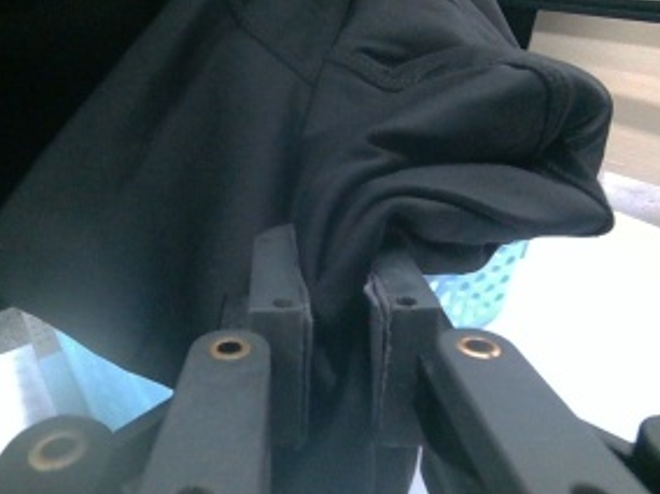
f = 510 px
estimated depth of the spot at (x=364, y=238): 0.096 meters.
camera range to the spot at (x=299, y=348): 0.081 meters.
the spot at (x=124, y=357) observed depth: 0.163 meters.
